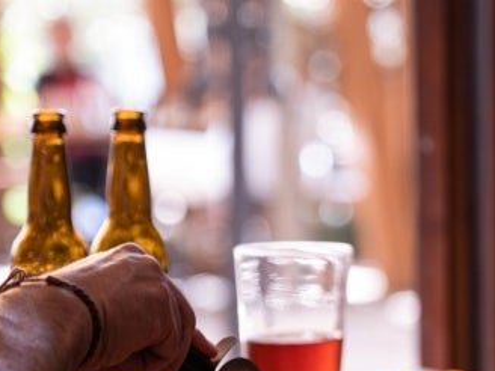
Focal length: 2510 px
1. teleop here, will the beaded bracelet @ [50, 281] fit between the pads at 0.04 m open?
No
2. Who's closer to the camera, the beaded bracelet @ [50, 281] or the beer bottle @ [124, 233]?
Pretty sure it's the beaded bracelet.
